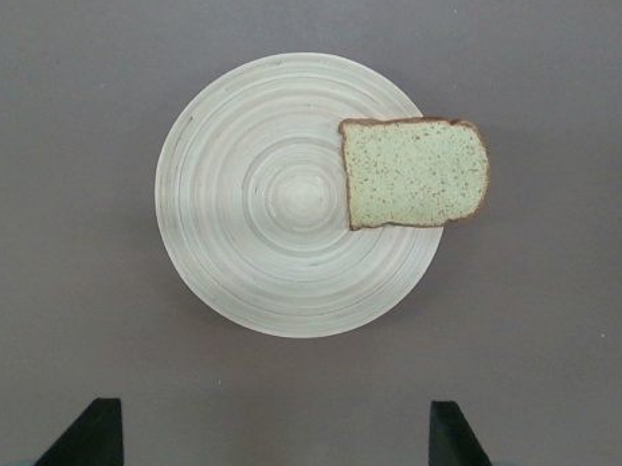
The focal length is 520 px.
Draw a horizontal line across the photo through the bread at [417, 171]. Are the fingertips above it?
No

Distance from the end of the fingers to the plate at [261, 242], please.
About 16.1 in

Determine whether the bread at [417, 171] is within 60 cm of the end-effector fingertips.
Yes

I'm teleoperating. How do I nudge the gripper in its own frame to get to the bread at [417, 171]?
4.5 in to the right; 2.9 in up; 14.1 in forward

